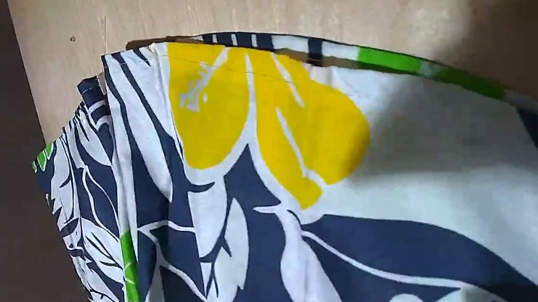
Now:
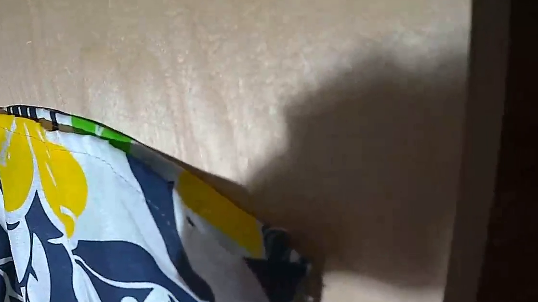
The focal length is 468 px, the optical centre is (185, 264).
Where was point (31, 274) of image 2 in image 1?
[223, 248]
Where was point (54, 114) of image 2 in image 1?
[318, 44]
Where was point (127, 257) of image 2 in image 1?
[426, 244]
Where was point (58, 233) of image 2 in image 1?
[273, 201]
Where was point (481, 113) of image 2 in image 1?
out of view
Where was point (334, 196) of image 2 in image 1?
out of view
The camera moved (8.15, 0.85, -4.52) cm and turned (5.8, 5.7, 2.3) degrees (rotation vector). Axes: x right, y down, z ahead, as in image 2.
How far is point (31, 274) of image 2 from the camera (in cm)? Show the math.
In image 1: (223, 248)
Lens distortion: small
With the camera's turn undone = (223, 248) rotated by (-5.8, -5.7, -2.3) degrees = (177, 295)
Parallax in x = 177 - 31 = 146 px
Pixels from centre = 177 - 185 = -8 px
Depth = (focal length * move right - pixels from centre * move ahead) / parallax = (468 * 8.15 - (-8) * (-4.52)) / 146 = (3814.2 - 36.16) / 146 = 3778.04 / 146 = 25.9 cm
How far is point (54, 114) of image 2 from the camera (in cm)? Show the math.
In image 1: (318, 44)
Lens distortion: too large to triangulate
Depth ~ 19.9 cm
